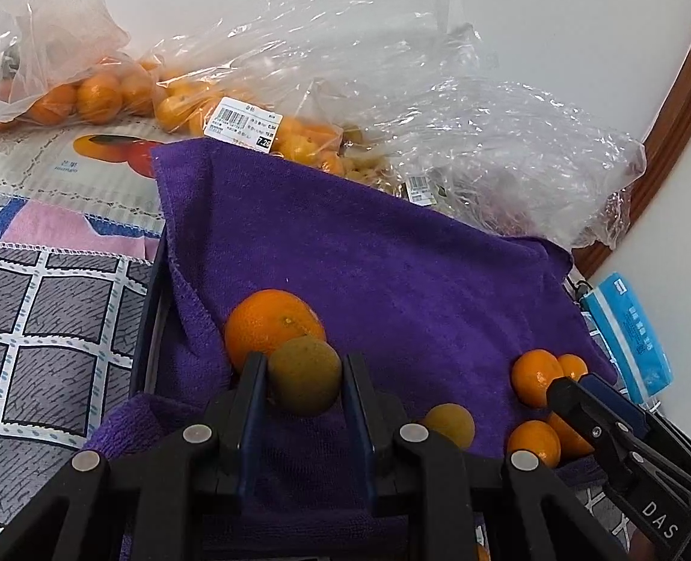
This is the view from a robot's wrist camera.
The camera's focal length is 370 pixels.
Pick the farther one: the surface at <317, 59> or the surface at <118, 135>.
the surface at <317, 59>
i need the depth for the surface at <519, 138>
No need to be exact.
289 mm
Which is closer to where the photo was taken from, the surface at <257, 108> or the surface at <397, 412>?
the surface at <397, 412>
Along the viewing direction, how far away is the surface at <38, 164>? No need to be exact.
162 mm
depth of the surface at <148, 299>
No need to be exact.
115 mm
What's the spatial distance between the surface at <519, 138> and the surface at <148, 299>? No need to be exact.
316 mm
Distance between the surface at <257, 108> and the surface at <38, 164> please
No need to be exact.
166 mm
What's the as-the-crow-flies distance from the surface at <397, 412> to the surface at <317, 59>? No need to be exact.
276 mm
